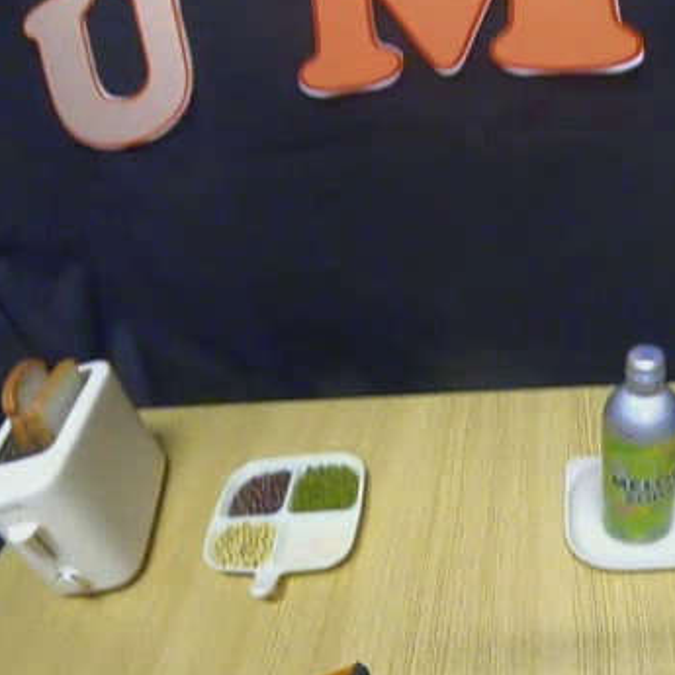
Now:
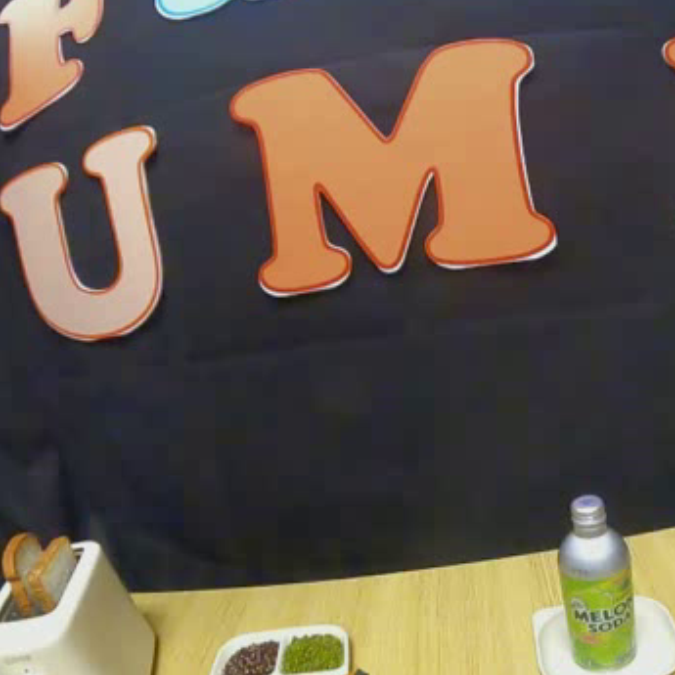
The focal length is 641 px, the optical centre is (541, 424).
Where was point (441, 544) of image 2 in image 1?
[479, 372]
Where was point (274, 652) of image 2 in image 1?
[285, 484]
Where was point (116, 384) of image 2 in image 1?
[142, 189]
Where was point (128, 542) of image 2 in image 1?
[149, 344]
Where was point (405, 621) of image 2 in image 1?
[430, 454]
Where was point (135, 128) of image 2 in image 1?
out of view
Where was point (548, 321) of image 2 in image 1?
[627, 142]
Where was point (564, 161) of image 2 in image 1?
out of view
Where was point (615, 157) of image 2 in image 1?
out of view
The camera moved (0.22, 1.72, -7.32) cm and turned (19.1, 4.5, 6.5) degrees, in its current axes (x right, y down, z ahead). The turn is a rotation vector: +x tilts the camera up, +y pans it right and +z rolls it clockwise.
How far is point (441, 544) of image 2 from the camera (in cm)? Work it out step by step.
Same point in image 1: (479, 372)
Lens distortion: too large to triangulate
Depth by eye ≈ 86.3 cm
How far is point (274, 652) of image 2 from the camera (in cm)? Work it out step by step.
Same point in image 1: (285, 484)
Lens distortion: too large to triangulate
Depth by eye ≈ 58.7 cm
